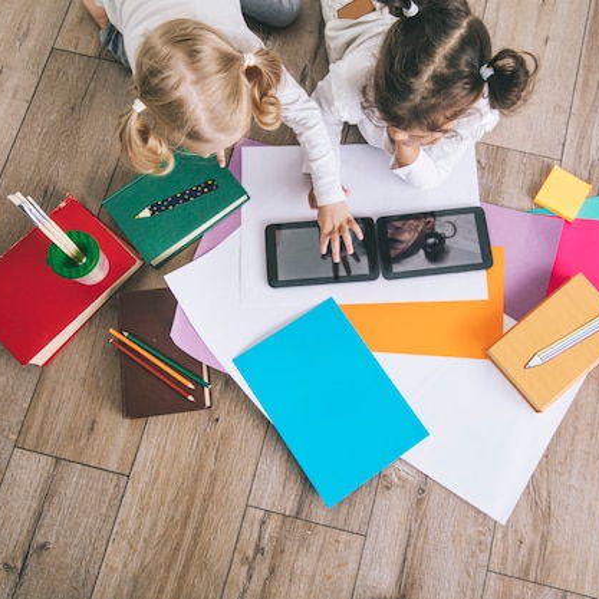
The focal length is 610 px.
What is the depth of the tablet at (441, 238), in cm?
94.9
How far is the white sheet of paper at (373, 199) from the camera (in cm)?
97.9
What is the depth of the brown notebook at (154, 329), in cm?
93.4
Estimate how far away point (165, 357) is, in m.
0.93
